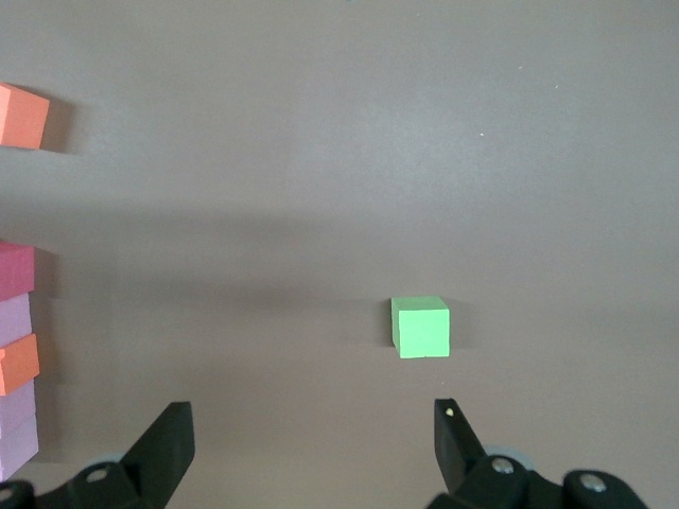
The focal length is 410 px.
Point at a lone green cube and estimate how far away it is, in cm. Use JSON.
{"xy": [421, 327], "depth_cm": 48.3}
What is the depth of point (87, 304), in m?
0.542
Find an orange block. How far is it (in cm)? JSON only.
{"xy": [21, 113], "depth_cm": 46.0}
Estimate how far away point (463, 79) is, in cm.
48.9
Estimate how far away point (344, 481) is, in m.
0.586
